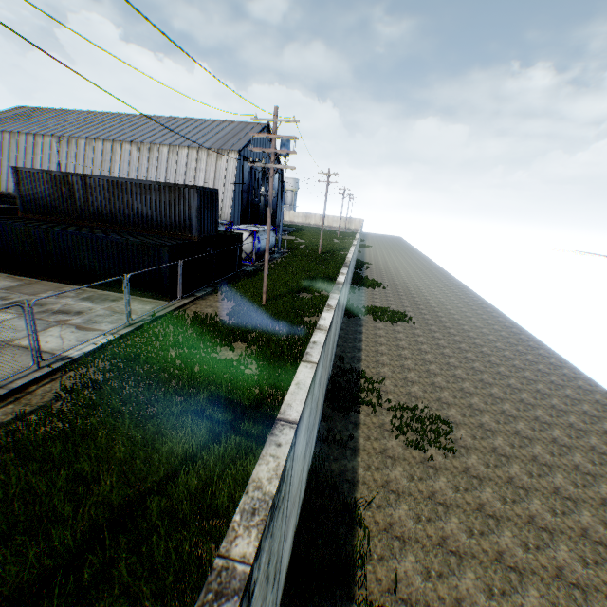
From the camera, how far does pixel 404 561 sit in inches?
211

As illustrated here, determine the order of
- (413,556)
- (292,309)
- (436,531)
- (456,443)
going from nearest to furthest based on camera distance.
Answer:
(413,556), (436,531), (456,443), (292,309)

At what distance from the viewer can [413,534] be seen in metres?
5.85

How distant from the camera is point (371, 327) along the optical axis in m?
16.1

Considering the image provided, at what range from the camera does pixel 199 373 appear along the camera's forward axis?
33.0 feet

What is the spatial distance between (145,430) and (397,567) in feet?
19.7

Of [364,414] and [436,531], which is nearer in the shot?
[436,531]

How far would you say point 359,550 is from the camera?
16.9 ft

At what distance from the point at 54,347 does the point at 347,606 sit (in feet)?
37.7

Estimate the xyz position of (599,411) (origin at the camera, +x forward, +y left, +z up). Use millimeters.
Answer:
(10680, -10429, -3788)

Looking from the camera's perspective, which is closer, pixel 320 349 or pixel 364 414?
pixel 320 349

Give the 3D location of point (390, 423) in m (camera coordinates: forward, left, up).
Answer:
(8.82, -2.52, -3.49)

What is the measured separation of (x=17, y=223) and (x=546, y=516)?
24857 mm

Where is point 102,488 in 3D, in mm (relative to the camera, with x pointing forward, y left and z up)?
(5465, 3612, -3339)

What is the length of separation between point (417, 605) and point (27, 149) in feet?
214

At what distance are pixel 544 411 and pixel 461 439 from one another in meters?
4.17

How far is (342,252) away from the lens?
139 ft

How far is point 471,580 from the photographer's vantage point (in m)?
5.20

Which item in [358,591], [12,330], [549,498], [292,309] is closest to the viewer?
[358,591]

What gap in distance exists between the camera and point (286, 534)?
3664 millimetres

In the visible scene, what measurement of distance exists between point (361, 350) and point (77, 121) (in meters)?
61.7

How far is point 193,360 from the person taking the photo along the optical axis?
10766mm

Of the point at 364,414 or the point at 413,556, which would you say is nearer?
the point at 413,556
